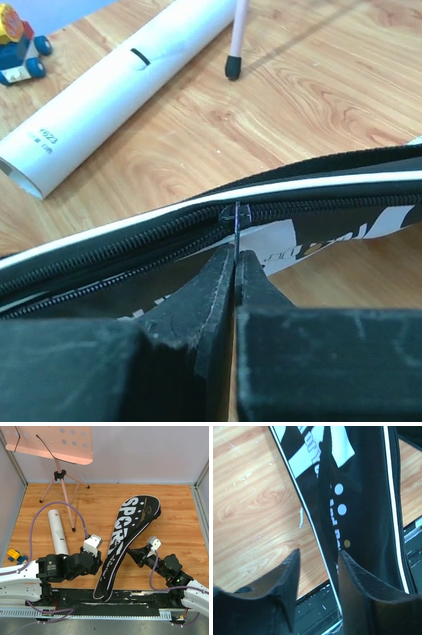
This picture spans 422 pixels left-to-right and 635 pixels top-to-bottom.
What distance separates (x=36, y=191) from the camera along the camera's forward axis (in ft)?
1.332

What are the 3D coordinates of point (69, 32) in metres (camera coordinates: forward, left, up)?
(0.648, 0.232, 0.295)

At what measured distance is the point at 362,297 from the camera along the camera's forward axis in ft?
0.874

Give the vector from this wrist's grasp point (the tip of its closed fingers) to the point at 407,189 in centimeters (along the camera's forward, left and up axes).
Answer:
(-3.0, -5.5, 2.4)

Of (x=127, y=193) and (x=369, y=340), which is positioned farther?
(x=127, y=193)

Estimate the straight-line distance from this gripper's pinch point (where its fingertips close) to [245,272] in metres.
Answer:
0.041

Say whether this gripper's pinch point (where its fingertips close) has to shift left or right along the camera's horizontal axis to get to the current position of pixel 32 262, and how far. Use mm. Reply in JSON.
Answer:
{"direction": "left", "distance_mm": 73}

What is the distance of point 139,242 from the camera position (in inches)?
5.32

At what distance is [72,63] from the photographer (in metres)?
0.580

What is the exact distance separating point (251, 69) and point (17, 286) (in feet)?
1.325

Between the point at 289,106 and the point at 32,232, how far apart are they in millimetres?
295

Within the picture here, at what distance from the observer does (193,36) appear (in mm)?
473

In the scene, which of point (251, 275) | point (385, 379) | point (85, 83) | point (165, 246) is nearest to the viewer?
point (385, 379)

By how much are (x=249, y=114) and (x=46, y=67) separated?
35.4 cm

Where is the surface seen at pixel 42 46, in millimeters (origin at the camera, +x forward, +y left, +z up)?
(603, 255, 253)

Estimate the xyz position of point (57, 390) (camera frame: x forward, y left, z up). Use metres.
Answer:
(0.032, 0.012, -0.015)

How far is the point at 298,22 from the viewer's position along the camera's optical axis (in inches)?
20.17

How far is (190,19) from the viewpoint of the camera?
47.1 cm

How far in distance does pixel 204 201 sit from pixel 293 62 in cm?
38.5

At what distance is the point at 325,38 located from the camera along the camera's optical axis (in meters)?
0.473

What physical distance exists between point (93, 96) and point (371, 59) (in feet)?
1.045

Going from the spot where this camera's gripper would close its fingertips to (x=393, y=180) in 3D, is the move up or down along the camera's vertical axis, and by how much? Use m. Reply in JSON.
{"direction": "up", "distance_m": 0.027}

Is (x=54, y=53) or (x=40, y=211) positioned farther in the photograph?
(x=54, y=53)

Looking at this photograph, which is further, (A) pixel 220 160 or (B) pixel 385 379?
(A) pixel 220 160

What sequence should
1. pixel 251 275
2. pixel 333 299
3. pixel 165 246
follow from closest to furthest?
1. pixel 251 275
2. pixel 165 246
3. pixel 333 299

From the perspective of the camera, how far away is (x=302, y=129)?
1.262 feet

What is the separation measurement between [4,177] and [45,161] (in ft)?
0.342
